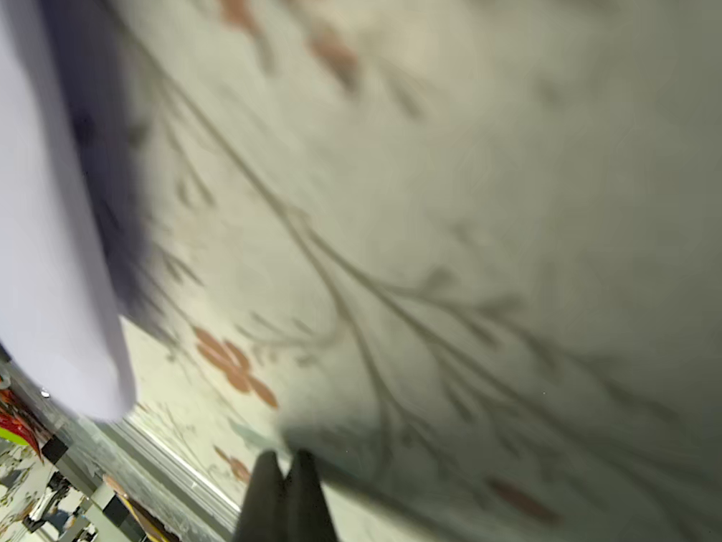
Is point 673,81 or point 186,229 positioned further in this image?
point 186,229

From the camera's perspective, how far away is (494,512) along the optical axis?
70 mm

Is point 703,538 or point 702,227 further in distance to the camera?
point 703,538

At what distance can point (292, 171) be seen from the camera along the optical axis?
0.143 ft

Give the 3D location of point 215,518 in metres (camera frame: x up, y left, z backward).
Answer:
(-0.102, 0.067, -0.224)

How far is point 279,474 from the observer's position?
0.292 ft

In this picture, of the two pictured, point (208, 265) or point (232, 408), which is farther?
point (232, 408)

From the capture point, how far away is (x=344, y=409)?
0.074m

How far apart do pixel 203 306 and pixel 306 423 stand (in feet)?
0.087

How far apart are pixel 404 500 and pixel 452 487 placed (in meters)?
0.015

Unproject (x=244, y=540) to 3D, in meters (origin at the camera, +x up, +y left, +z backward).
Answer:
(-0.037, 0.018, -0.075)

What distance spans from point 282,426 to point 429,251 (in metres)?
0.062

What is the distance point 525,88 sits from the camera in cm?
2.9

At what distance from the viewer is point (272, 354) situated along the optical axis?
7.4 cm

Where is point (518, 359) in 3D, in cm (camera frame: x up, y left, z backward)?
(-0.7, -1.3, -4.7)

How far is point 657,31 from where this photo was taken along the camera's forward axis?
25 mm

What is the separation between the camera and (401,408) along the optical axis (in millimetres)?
64

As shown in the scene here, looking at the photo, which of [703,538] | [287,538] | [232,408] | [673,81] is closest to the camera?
[673,81]

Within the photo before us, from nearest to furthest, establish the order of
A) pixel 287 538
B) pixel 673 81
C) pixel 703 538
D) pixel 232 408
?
pixel 673 81
pixel 703 538
pixel 287 538
pixel 232 408

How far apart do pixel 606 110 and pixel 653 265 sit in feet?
0.036

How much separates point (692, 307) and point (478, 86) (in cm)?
1.9

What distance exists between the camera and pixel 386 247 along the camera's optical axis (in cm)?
4.5

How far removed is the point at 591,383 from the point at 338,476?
62 mm
